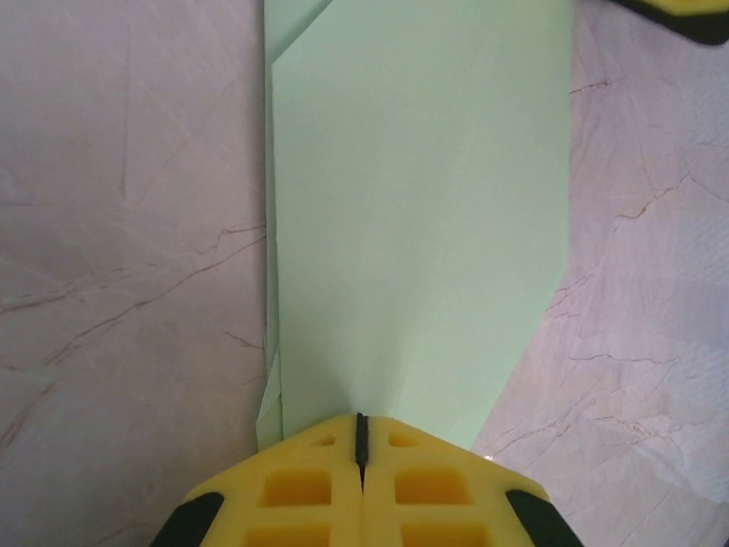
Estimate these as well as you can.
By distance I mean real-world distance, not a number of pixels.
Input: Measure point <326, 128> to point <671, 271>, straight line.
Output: 7.1 inches
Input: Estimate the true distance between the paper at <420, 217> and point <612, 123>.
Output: 3.6 inches
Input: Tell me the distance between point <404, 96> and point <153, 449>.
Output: 3.3 inches
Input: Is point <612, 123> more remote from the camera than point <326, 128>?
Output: Yep
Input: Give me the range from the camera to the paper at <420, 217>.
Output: 4.0 inches
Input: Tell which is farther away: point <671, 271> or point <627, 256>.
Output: Point <671, 271>
